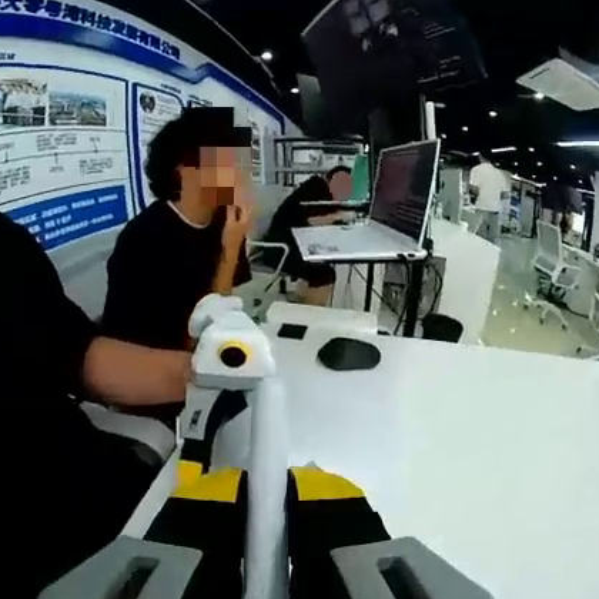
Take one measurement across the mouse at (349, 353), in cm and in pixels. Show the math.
Real size ≈ 10.2 cm
Edges: (318, 353), (380, 353)
Size in pixels = 380 - 318 = 62 px
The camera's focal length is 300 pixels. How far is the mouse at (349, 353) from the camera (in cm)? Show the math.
Depth = focal length · real size / size in pixels = 300 · 10.2 / 62 = 49.4 cm
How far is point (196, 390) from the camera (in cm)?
25.4
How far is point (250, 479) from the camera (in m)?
0.10
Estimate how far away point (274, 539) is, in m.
0.08
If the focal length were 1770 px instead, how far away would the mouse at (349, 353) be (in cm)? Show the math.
Depth = focal length · real size / size in pixels = 1770 · 10.2 / 62 = 291.2 cm
